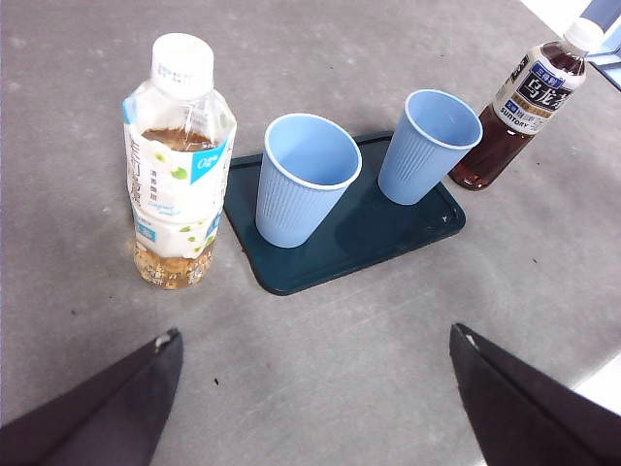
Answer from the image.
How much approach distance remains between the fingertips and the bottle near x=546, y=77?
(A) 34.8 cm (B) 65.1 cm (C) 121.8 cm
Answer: A
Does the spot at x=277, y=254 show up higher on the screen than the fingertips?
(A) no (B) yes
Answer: B
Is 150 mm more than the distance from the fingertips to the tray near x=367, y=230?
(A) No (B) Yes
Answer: A
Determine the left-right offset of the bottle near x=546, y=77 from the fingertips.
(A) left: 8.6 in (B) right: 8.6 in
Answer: B
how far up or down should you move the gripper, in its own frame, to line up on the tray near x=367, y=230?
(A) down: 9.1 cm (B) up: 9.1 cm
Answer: A
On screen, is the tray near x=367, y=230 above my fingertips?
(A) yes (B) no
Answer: A
